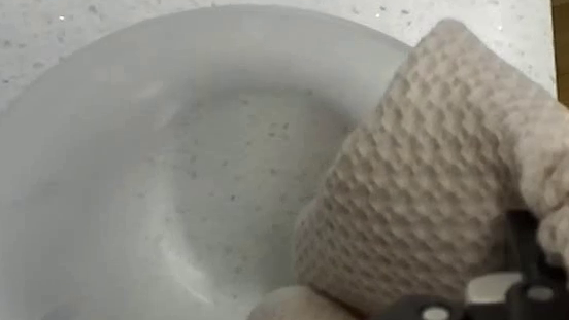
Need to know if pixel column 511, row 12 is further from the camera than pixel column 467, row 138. Yes
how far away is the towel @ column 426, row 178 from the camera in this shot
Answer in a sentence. Judging by eye, the towel @ column 426, row 178 is 178 millimetres from the camera.
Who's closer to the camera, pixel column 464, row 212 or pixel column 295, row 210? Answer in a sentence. The nearer to the camera, of pixel column 464, row 212 and pixel column 295, row 210, is pixel column 464, row 212.
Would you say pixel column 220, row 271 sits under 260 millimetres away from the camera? No
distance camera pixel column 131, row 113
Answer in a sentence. In this image, the depth of pixel column 131, row 113 is roughly 282 millimetres.
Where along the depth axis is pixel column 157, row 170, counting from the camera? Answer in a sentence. The distance between the lens and pixel column 157, row 170 is 320 millimetres.
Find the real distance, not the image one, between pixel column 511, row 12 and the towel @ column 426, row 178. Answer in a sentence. Pixel column 511, row 12 and the towel @ column 426, row 178 sit about 149 millimetres from each other.
